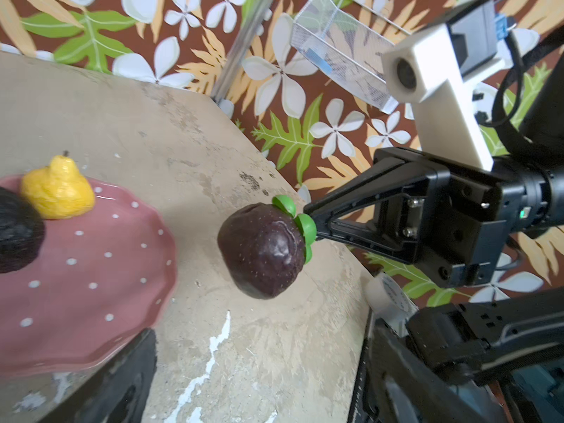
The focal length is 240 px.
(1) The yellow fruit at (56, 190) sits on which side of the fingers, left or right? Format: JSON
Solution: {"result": "left"}
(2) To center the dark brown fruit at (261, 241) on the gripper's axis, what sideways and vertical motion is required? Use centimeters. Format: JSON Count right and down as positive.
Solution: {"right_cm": 0.0, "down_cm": -1.1}
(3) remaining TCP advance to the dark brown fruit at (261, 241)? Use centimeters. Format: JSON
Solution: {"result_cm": 5.3}
